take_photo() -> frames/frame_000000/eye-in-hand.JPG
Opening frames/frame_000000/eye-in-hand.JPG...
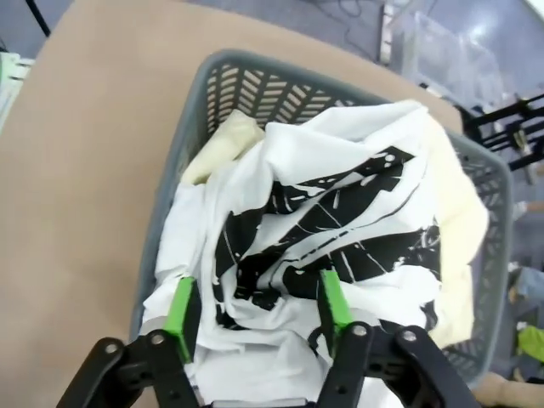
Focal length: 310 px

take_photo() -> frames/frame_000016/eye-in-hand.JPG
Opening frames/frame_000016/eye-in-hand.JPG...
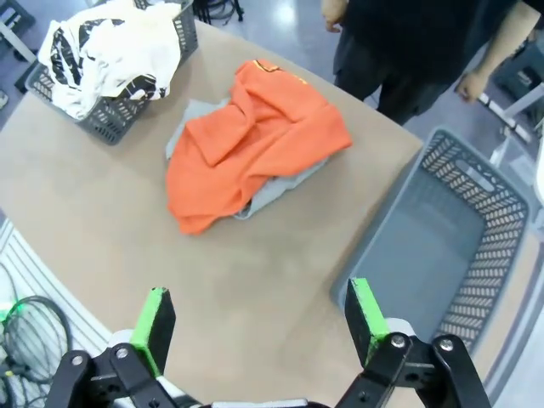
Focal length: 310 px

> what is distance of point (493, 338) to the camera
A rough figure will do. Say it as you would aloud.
forty-five centimetres
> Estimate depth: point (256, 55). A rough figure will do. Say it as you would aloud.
fifty-six centimetres
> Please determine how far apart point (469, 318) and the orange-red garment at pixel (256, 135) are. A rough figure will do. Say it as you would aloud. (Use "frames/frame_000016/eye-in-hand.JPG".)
forty-four centimetres
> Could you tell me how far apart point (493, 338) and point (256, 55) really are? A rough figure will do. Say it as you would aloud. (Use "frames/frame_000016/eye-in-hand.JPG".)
seventy-two centimetres
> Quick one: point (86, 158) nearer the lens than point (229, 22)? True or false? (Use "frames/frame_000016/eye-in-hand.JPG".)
true
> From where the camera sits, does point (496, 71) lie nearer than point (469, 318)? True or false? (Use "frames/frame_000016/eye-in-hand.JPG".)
false
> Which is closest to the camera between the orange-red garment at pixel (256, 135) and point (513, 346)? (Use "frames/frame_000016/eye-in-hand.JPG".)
the orange-red garment at pixel (256, 135)
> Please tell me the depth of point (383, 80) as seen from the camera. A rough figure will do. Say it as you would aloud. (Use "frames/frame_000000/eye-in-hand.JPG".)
thirty-seven centimetres
